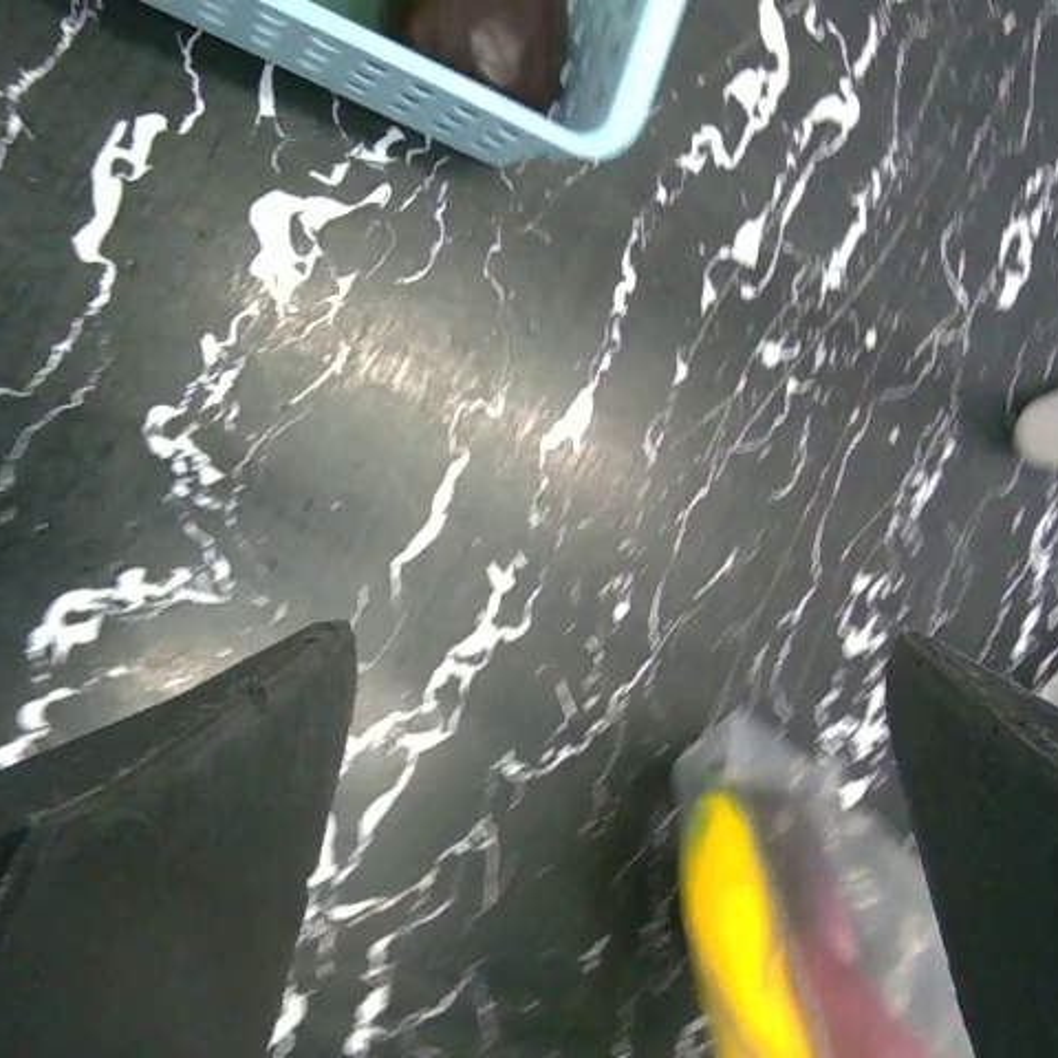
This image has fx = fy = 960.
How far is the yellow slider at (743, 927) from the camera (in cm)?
41.7
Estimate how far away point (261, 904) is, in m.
0.11
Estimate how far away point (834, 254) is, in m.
0.43
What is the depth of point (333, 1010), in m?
0.39
